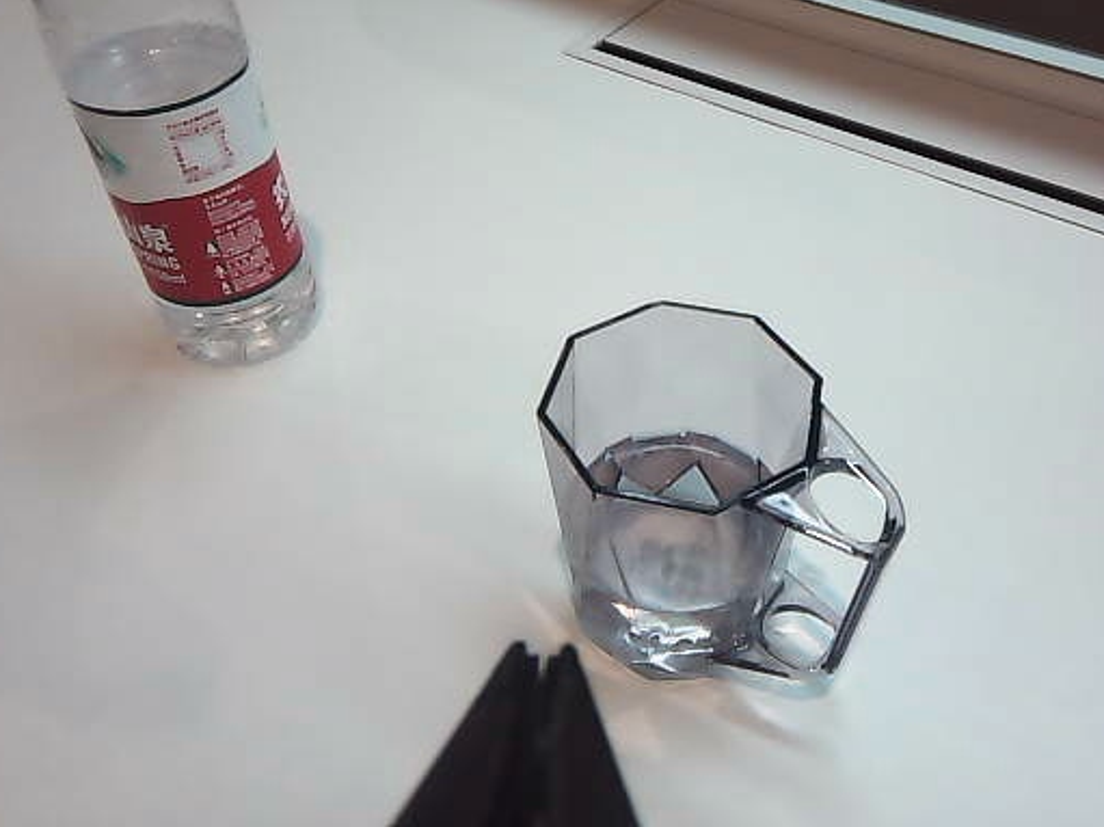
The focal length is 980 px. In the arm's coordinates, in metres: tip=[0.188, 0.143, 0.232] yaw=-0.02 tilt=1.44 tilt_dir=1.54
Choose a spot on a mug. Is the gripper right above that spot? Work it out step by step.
Mug: pixel (692, 482)
Going straight down, the gripper lands: below the picture
Offset right in the picture ≈ 0.030 m
Offset up in the picture ≈ 0.164 m
Picture right, in the arm's axes = (cos(yaw), sin(yaw)) = (cos(-0.02), sin(-0.02)) = (1.000, -0.020)
Picture up, in the arm's axes = (-sin(yaw), cos(yaw)) = (0.020, 1.000)
Move = offset right * picture right + offset up * picture up = 0.030 * (1.000, -0.020) + 0.164 * (0.020, 1.000) = (0.033, 0.163) m
Goal = tip + move = (0.188, 0.143) + (0.033, 0.163) = (0.221, 0.306) m
Length of the move = sqrt(0.033^2 + 0.163^2) = 0.166 m
Lined up (within 0.02 m)? 0.166 >= 0.02, so no
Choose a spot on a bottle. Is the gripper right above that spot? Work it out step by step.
Bottle: pixel (163, 93)
Going straight down, the gripper lands: below the picture
Offset right in the picture ≈ -0.154 m
Offset up in the picture ≈ 0.252 m
Picture right, in the arm's axes = (cos(yaw), sin(yaw)) = (cos(-0.02), sin(-0.02)) = (1.000, -0.020)
Picture up, in the arm's axes = (-sin(yaw), cos(yaw)) = (0.020, 1.000)
Move = offset right * picture right + offset up * picture up = -0.154 * (1.000, -0.020) + 0.252 * (0.020, 1.000) = (-0.149, 0.255) m
Goal = tip + move = (0.188, 0.143) + (-0.149, 0.255) = (0.039, 0.398) m
Length of the move = sqrt((-0.149)^2 + 0.255^2) = 0.295 m
Lined up (within 0.02 m)? 0.295 >= 0.02, so no
